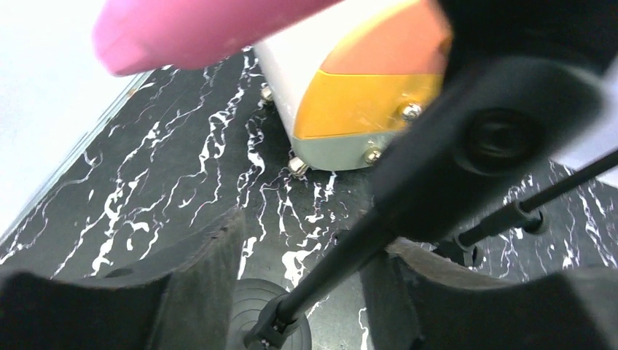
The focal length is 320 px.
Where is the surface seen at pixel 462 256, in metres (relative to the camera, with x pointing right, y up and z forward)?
(0.152, -0.075, 0.298)

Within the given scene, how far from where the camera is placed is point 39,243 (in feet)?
0.93

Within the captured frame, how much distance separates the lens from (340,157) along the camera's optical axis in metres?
0.36

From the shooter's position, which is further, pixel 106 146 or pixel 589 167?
pixel 106 146

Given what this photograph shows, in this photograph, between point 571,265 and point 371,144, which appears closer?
point 371,144

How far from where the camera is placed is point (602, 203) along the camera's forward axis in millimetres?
549

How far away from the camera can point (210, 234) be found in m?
0.11

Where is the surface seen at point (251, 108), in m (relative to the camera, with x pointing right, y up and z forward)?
(-0.072, 0.098, 0.442)

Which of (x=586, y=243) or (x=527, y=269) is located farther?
(x=586, y=243)

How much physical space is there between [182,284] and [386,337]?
6.0 cm

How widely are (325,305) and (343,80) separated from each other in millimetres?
220

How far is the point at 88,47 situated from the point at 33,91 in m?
0.08

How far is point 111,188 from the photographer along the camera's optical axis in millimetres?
327

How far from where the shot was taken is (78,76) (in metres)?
0.33

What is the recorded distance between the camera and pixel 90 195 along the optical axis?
317mm

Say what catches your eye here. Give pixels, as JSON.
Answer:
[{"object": "pink microphone", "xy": [197, 28]}]

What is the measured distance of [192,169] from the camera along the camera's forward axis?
365 mm

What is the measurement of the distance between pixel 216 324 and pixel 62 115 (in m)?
0.33
